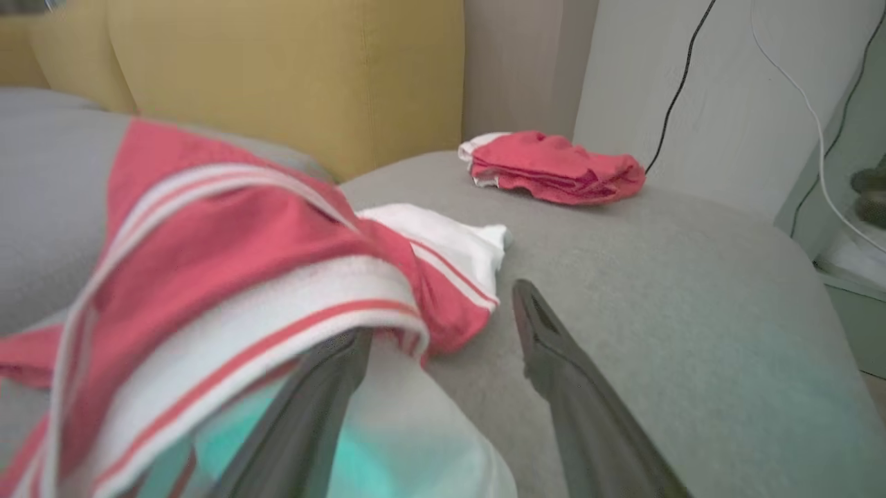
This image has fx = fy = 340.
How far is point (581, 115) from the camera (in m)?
0.881
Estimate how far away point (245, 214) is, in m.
0.096
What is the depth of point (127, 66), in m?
1.018
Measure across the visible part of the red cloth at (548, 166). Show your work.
Real size: about 18.1 cm
Endpoints: (477, 149), (640, 190)
Size in pixels = sqrt((640 - 477)^2 + (190 - 149)^2) = 168 px
